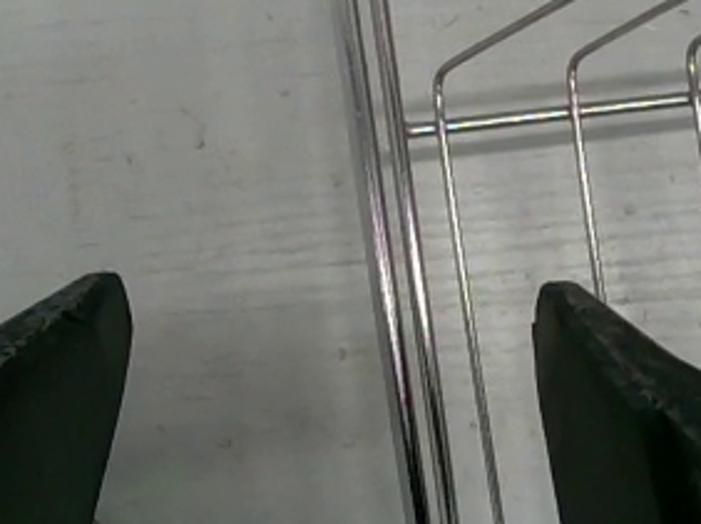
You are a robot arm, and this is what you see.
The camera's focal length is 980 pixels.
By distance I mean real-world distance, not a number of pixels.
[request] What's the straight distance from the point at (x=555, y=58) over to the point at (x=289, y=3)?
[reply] about 2.8 inches
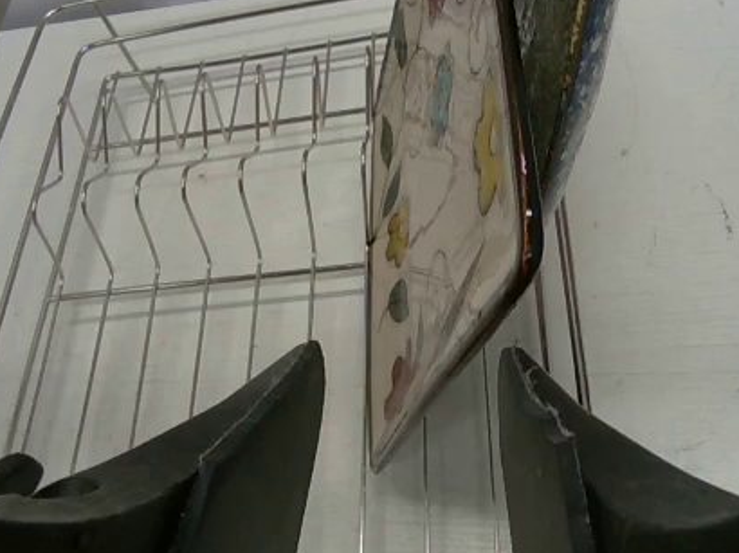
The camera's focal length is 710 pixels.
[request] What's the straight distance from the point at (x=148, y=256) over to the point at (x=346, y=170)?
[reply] about 5.3 inches
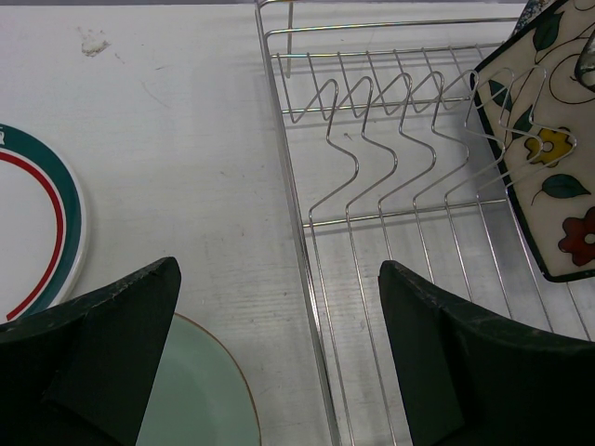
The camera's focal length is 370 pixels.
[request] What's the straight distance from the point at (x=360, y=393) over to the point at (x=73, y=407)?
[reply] about 9.8 inches
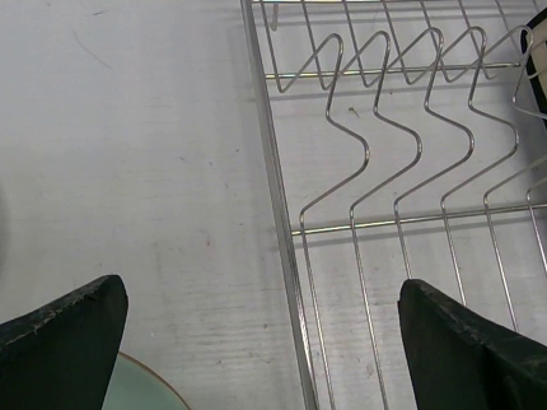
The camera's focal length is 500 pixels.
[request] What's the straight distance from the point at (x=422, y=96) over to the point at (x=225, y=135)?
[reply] about 5.9 inches
